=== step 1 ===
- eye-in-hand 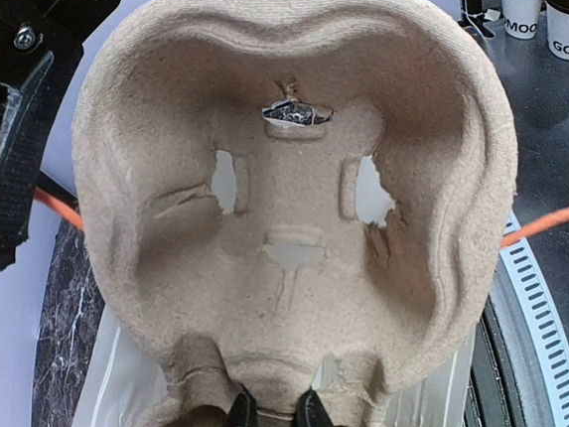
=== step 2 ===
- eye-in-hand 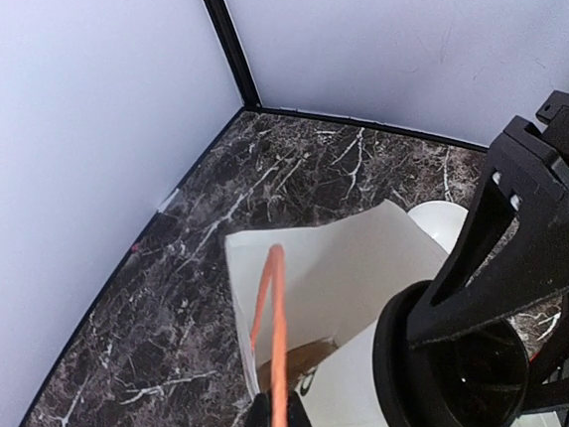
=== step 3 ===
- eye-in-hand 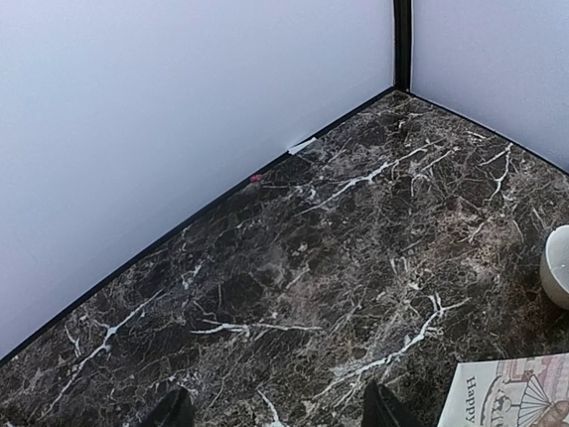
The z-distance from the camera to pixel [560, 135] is 51.6 cm.
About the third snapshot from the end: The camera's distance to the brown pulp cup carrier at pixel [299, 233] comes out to 11.8 cm.
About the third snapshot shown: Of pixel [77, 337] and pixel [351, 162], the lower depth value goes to pixel [77, 337].
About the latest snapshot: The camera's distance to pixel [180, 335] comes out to 41.9 cm.
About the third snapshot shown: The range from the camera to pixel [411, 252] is 44.5 cm.
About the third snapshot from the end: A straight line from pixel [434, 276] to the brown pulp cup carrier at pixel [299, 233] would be 5.5 cm long.
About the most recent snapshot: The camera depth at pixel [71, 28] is 31.2 cm.
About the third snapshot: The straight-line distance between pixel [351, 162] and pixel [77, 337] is 53.8 cm.
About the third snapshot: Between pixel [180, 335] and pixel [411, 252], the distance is 33.2 cm.
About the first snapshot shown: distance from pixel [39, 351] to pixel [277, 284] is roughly 67.7 cm
